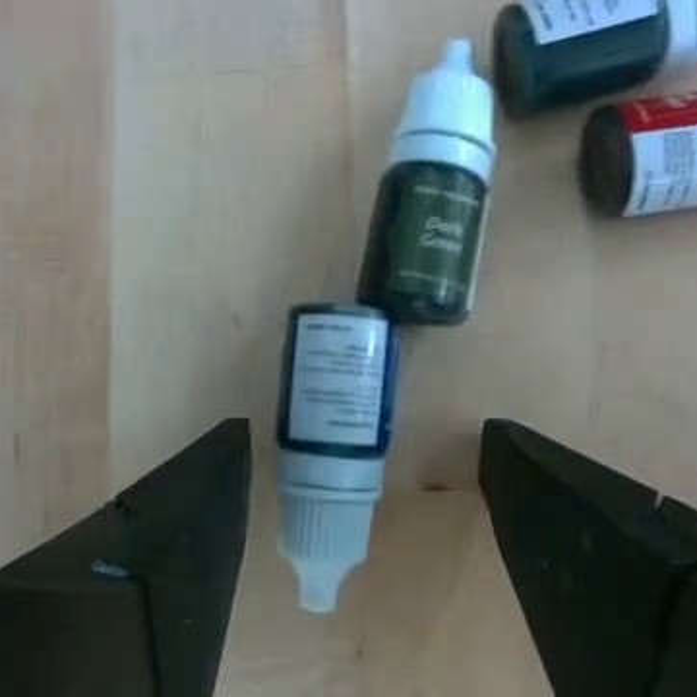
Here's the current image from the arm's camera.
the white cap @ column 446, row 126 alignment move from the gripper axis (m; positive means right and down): (0.01, -0.05)
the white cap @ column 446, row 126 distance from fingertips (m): 0.05
